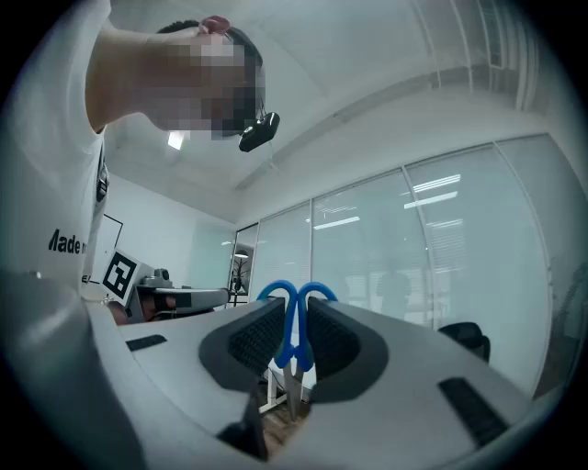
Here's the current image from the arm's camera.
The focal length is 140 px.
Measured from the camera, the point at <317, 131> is 1.9 metres away.
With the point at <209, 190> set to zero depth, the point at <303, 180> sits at -0.8 metres.
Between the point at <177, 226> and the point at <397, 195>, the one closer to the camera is the point at <397, 195>.
